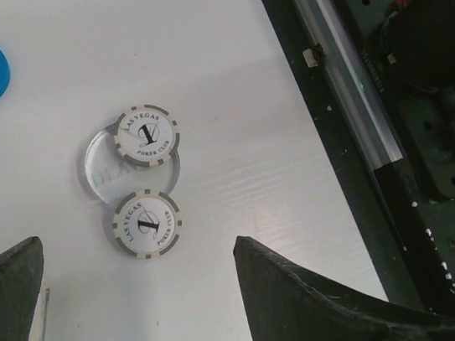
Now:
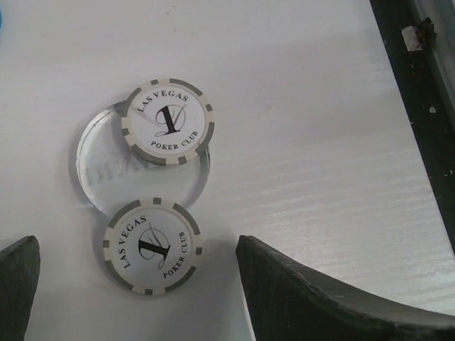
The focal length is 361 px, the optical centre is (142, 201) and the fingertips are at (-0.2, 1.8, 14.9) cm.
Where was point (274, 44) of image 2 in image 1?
[214, 72]
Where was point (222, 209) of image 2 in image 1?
[192, 193]
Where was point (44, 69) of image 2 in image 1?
[48, 105]
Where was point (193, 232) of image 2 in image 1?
[175, 210]
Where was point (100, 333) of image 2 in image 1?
[118, 289]
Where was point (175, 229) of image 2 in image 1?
[162, 210]
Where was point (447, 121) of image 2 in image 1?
[339, 115]
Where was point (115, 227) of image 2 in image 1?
[120, 213]
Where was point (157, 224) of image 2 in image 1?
[149, 207]
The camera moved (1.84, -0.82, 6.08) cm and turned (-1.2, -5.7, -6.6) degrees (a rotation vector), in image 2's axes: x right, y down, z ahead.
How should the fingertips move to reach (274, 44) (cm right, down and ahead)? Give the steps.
Match in image 1: (214, 72)
Lens distortion: small
Without the rotation = (214, 72) rotated by (1.2, 5.7, 6.6) degrees = (268, 71)
Parallax in y = 71 − 44 = 27 px
Pixels from centre = 71 − 201 = -130 px
Depth = (focal length × move down − pixels from centre × move ahead) / parallax = (361 × (-0.82) − (-130) × 6.08) / 27 = (-296.02 − (-790.4)) / 27 = 494.38 / 27 = 18.3 cm
Right of the camera = (x − centre x) × depth / focal length = (274 − 142) × 18.3 / 361 = 6.7 cm
Down from the camera = (y − centre y) × depth / focal length = (44 − 201) × 18.3 / 361 = -8.0 cm
From the fingertips = (right, down, depth) − fingertips = (6.7, -8.0, 18.3) − (-0.2, 1.8, 14.9) = (6.9, -9.8, 3.4) cm
Between the fingers? no
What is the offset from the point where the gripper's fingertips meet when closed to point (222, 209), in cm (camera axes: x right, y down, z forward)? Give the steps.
Match in image 1: (192, 193)
Lens distortion: small
Without the rotation = (192, 193) rotated by (1.2, 5.7, 6.6) degrees = (230, 193)
Parallax in y = 193 − 209 = -16 px
Pixels from centre = 193 − 201 = -8 px
Depth = (focal length × move down − pixels from centre × move ahead) / parallax = (361 × (-0.82) − (-8) × 6.08) / (-16) = (-296.02 − (-48.64)) / (-16) = -247.38 / (-16) = 15.5 cm
Right of the camera = (x − centre x) × depth / focal length = (222 − 142) × 15.5 / 361 = 3.4 cm
Down from the camera = (y − centre y) × depth / focal length = (209 − 201) × 15.5 / 361 = 0.3 cm
From the fingertips = (right, down, depth) − fingertips = (3.4, 0.3, 15.5) − (-0.2, 1.8, 14.9) = (3.6, -1.5, 0.6) cm
Between the fingers? maybe
